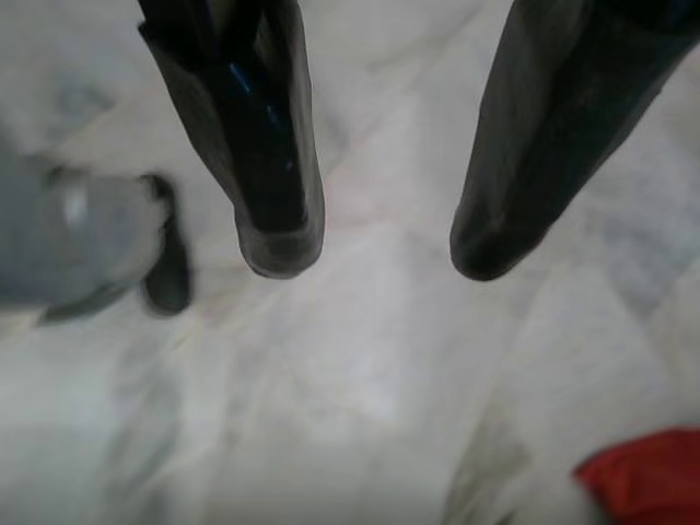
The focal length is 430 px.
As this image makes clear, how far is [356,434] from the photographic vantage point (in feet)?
2.041

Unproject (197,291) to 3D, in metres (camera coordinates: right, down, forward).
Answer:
(-0.211, 0.034, 0.585)

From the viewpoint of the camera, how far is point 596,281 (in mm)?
798

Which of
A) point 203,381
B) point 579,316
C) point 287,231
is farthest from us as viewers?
point 579,316

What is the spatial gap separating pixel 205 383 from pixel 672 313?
0.872 m

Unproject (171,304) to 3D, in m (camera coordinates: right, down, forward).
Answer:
(-0.225, 0.047, 0.534)

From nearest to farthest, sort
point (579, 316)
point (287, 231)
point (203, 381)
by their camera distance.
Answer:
point (287, 231)
point (203, 381)
point (579, 316)

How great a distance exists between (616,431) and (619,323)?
20.5 centimetres

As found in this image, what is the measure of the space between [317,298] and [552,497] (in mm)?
548

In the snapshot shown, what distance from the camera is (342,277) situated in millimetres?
628

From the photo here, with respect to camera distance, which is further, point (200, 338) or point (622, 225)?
point (622, 225)

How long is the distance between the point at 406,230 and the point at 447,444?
1.091 ft

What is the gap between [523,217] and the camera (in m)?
0.073

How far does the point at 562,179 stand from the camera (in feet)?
0.209

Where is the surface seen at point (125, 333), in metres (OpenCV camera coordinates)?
(-0.298, 0.087, 0.562)

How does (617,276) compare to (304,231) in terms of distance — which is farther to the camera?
(617,276)

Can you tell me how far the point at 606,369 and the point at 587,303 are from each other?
0.132 metres

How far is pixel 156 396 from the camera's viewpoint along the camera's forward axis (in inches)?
22.30

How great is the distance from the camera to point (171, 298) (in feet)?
1.734

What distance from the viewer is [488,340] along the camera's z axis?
68.8cm

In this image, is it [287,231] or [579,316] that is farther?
[579,316]

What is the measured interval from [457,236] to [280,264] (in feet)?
0.141

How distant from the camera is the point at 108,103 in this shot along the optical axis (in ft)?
1.877
